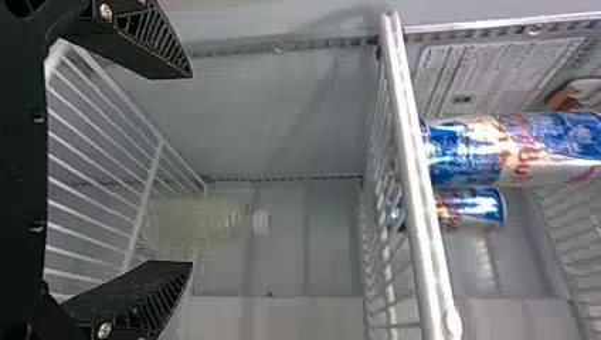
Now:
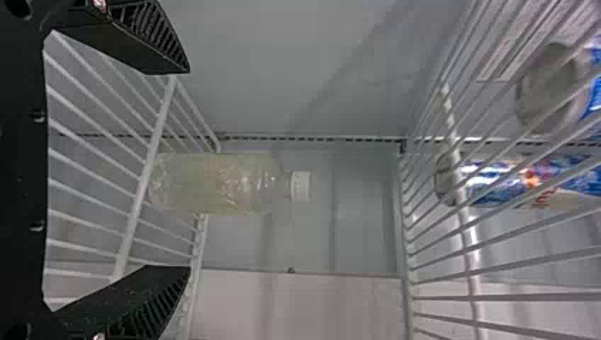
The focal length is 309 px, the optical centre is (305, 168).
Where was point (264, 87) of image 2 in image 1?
[235, 141]
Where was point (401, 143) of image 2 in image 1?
[362, 179]
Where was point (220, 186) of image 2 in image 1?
[197, 225]
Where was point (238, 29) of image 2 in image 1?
[207, 103]
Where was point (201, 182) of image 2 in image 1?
[183, 222]
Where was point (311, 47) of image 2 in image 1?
[265, 112]
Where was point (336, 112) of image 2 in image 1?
[299, 157]
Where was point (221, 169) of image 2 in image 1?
[198, 211]
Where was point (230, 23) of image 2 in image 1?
[200, 100]
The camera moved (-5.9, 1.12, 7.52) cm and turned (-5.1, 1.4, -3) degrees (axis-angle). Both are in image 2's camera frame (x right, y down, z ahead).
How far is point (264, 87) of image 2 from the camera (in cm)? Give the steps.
In image 1: (235, 141)
Lens distortion: small
Without the rotation = (235, 141) rotated by (5.1, -1.4, 3) degrees = (228, 109)
Shift in x = 228 - 264 = -36 px
Pixels from centre = 228 - 305 = -77 px
Depth = (focal length * move right - pixels from centre * move ahead) / shift = (309 * (-5.9) - (-77) * 7.52) / (-36) = (-1823.1 - (-579.04)) / (-36) = -1244.06 / (-36) = 34.6 cm
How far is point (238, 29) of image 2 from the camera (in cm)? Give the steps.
In image 1: (207, 103)
Lens distortion: small
Without the rotation = (207, 103) rotated by (5.1, -1.4, 3) degrees = (201, 68)
Shift in y = 68 - 29 = 39 px
Pixels from centre = 68 - 168 = -100 px
Depth = (focal length * move down - pixels from centre * move ahead) / shift = (309 * 1.12 - (-100) * 7.52) / 39 = (346.08 - (-752)) / 39 = 1098.08 / 39 = 28.2 cm
